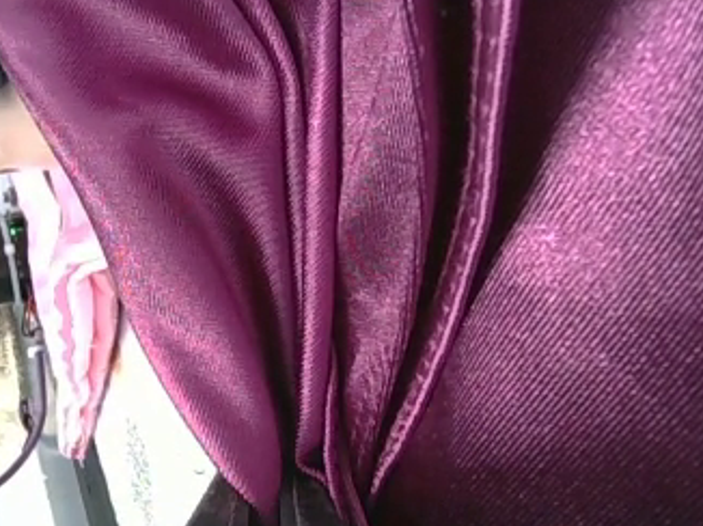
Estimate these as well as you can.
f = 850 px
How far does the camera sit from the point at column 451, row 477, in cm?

10.6

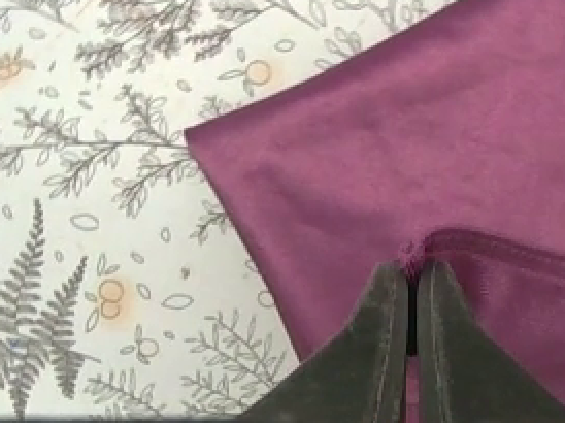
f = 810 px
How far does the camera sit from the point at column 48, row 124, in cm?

31.5

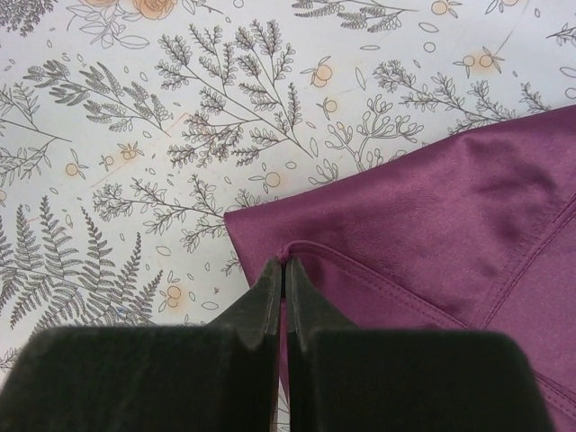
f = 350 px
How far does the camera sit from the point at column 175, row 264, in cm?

22.1

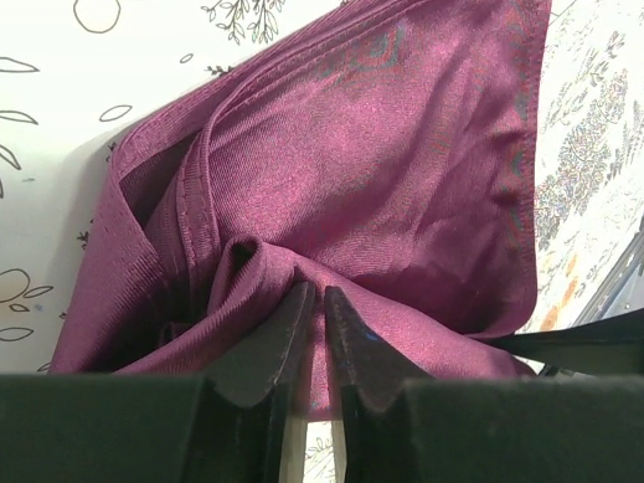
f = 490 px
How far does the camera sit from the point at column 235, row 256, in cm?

12.6

